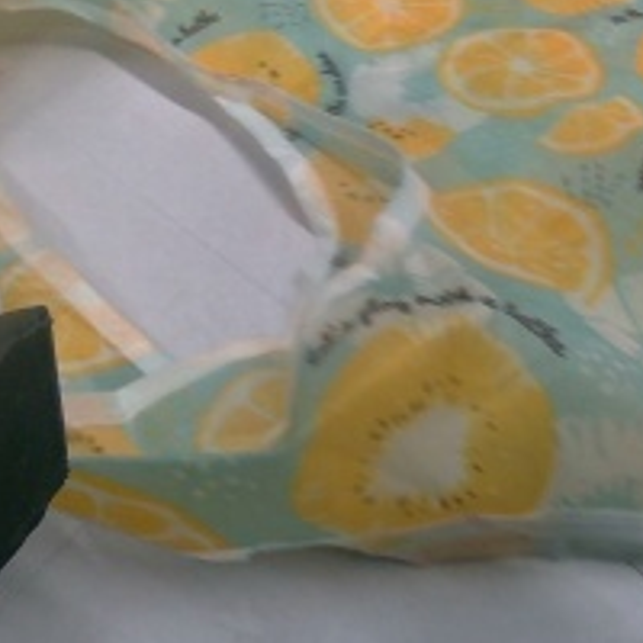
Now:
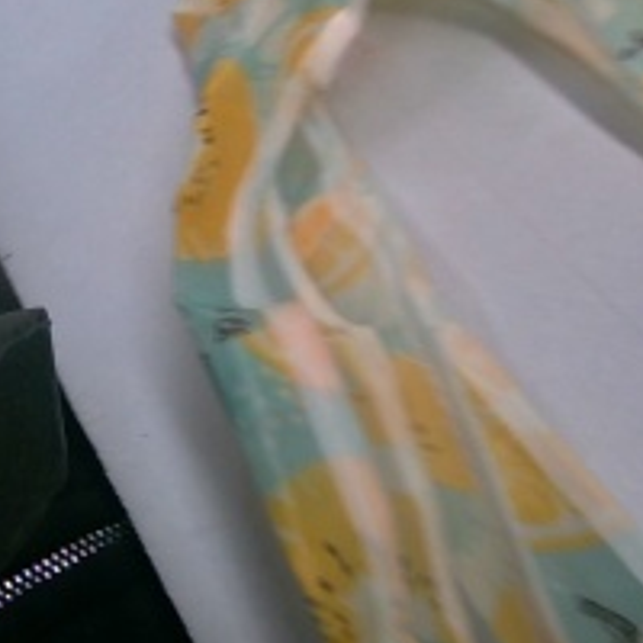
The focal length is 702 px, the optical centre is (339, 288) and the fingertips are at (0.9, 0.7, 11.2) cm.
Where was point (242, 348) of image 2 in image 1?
out of view
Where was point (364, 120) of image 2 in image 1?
out of view
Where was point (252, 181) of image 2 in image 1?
out of view
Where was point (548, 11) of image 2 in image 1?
[127, 23]
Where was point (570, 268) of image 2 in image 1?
[139, 197]
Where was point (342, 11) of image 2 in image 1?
out of view
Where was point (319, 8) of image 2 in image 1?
out of view
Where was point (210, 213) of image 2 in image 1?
out of view
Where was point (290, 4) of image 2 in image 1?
out of view
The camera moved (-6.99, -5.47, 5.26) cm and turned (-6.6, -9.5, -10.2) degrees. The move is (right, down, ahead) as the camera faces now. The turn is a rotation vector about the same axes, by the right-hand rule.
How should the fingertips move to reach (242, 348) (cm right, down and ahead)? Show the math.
In image 1: out of view, so can't triangulate
Depth ~ 10.7 cm
Right of the camera = (x - centre x) * depth / focal length = (242 - 339) * 10.7 / 702 = -1.5 cm
Down from the camera = (y - centre y) * depth / focal length = (348 - 288) * 10.7 / 702 = 0.9 cm
Offset = (right, down, depth) - fingertips = (-1.5, 0.9, 10.7) - (0.9, 0.7, 11.2) = (-2.4, 0.2, -0.5) cm
Between the fingers? maybe
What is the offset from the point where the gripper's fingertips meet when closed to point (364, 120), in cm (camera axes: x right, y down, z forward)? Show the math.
In image 1: out of view, so can't triangulate
Depth ~ 18.5 cm
Right of the camera = (x - centre x) * depth / focal length = (364 - 339) * 18.5 / 702 = 0.7 cm
Down from the camera = (y - centre y) * depth / focal length = (120 - 288) * 18.5 / 702 = -4.4 cm
Offset = (right, down, depth) - fingertips = (0.7, -4.4, 18.5) - (0.9, 0.7, 11.2) = (-0.2, -5.1, 7.3) cm
Between the fingers? no
